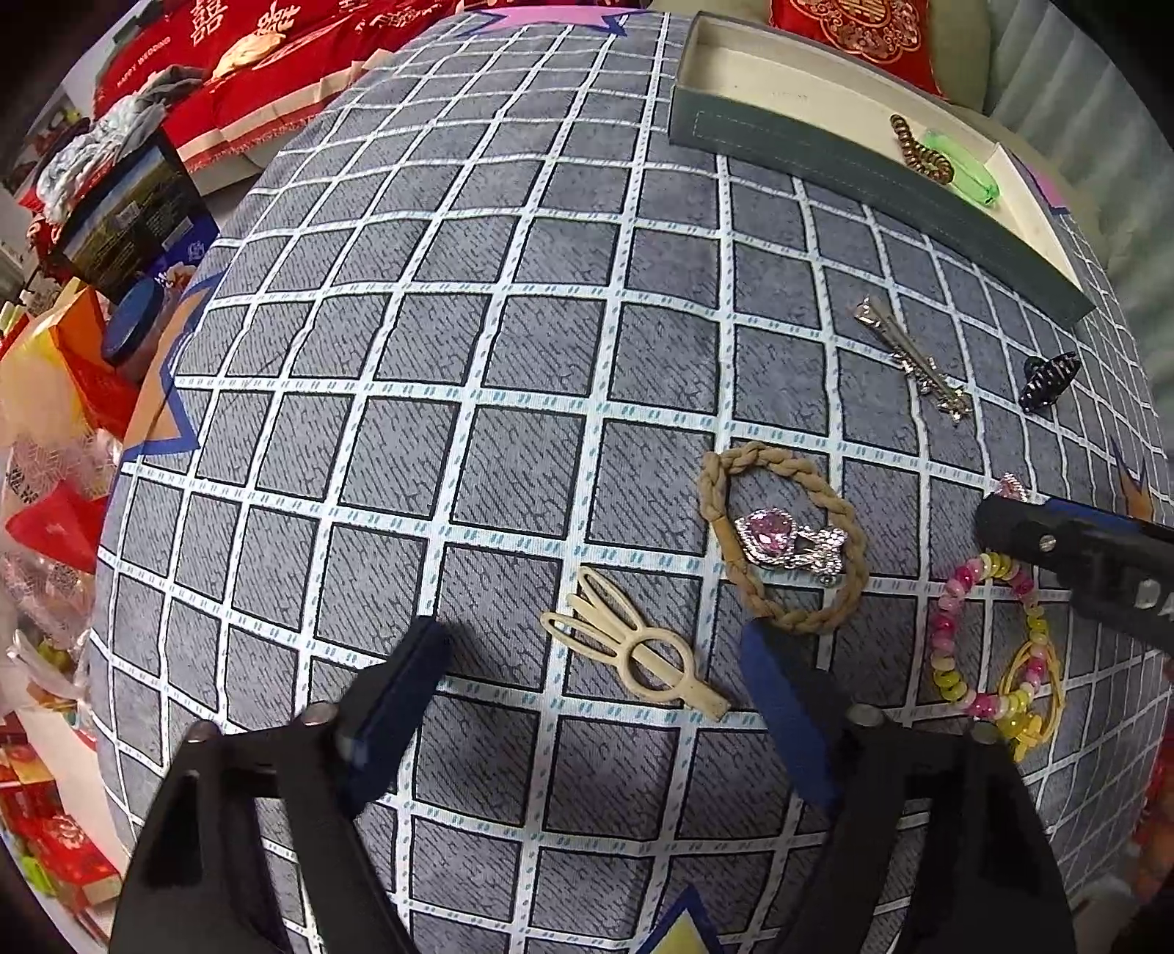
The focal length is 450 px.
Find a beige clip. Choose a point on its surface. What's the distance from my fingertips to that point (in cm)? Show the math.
Where the fingertips would meet: at (591, 620), depth ≈ 13.1 cm
Beige clip: at (621, 630), depth ≈ 11.9 cm
Forward = object depth - fingertip depth = 11.9 - 13.1 = -1.2 cm
Right of the fingertips ≈ 0.8 cm
Down from the fingertips ≈ 0.0 cm
Distance = sqrt(forward^2 + right^2 + down^2) = sqrt((-1.2)^2 + 0.8^2 + 0.0^2) = 1.4 cm
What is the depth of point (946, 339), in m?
0.145
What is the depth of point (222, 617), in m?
0.117
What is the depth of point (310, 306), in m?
0.145
